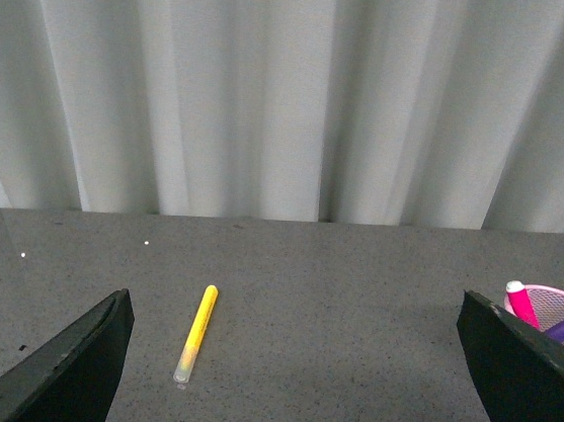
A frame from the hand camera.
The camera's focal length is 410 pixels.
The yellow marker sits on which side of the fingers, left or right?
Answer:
Left.
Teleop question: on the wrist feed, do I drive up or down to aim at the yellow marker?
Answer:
Down.
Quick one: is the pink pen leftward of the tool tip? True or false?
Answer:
False.
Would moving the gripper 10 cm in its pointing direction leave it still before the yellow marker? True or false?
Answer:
True.
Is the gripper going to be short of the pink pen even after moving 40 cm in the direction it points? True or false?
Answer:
False.
